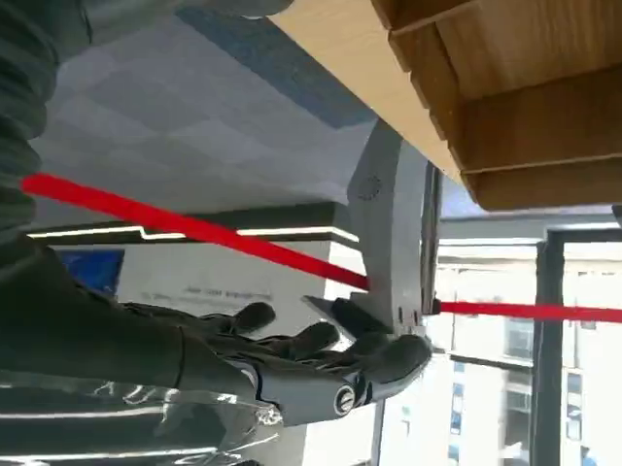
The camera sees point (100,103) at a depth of 2.30 m.
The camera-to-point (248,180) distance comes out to 3.16 m.
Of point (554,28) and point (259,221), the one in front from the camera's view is point (554,28).
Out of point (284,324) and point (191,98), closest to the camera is point (191,98).
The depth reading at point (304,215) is 3.50 m.
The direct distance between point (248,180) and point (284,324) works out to 1.14 m.
